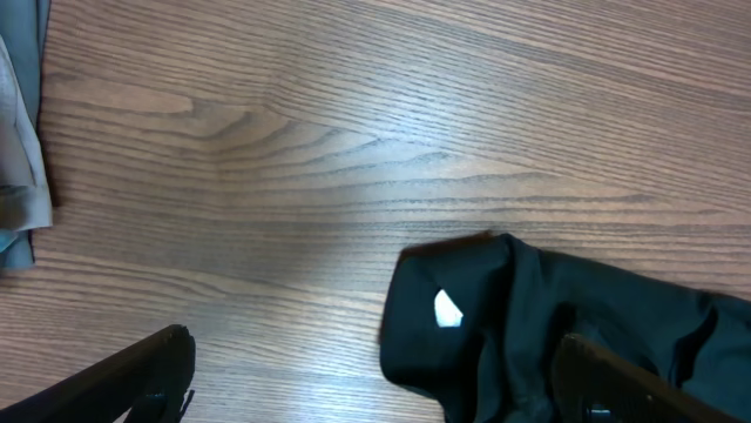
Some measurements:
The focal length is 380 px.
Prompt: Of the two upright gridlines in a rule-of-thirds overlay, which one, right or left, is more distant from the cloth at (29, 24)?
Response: Right

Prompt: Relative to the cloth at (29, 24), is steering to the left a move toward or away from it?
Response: Toward

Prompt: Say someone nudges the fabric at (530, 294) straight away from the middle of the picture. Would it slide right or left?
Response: Right

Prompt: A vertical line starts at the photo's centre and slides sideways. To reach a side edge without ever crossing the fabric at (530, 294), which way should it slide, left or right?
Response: Left

